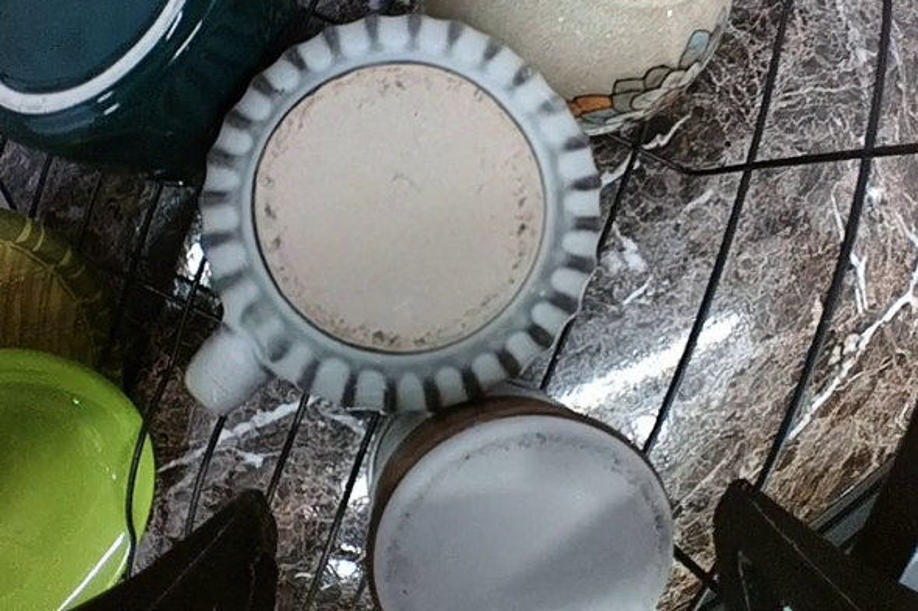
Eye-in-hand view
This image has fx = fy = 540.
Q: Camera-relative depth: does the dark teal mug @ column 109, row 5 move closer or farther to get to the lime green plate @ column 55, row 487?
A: farther
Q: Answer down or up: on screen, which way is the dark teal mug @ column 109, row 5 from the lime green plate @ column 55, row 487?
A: up
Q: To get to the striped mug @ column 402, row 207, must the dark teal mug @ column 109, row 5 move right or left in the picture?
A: right
